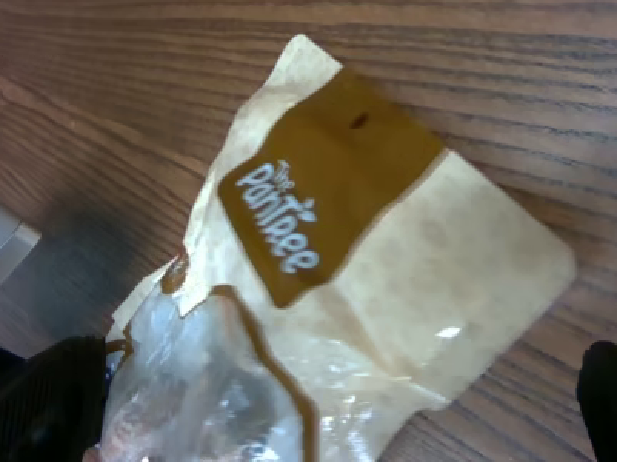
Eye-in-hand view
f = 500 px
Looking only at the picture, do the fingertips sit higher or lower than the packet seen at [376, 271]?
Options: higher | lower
lower
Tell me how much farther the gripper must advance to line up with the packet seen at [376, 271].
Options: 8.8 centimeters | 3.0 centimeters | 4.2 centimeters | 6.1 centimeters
6.1 centimeters
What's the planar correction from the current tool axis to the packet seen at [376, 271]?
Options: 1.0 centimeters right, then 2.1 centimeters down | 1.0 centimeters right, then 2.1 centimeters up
1.0 centimeters right, then 2.1 centimeters down
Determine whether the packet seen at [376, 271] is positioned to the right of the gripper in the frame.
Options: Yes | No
Yes
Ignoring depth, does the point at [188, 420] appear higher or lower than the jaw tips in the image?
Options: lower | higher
lower
